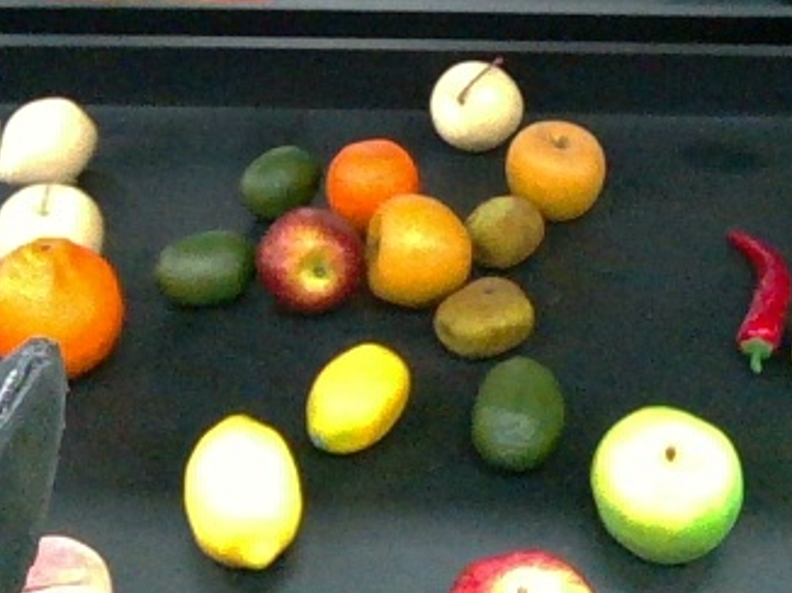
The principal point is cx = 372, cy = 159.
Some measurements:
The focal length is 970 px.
Where is the chili located with respect to the camera? Answer as x, y, z in metres, with axes x right, y down, z forward. Answer: (0.294, 0.104, 0.728)
Along the camera axes (x right, y down, z forward), how far is the avocado from the camera in each direction? Give signed values in metres. Answer: (0.091, 0.156, 0.600)
What is the camera-relative position of the green apple, in metres, with the axes x right, y down, z forward? Answer: (0.164, 0.179, 0.540)
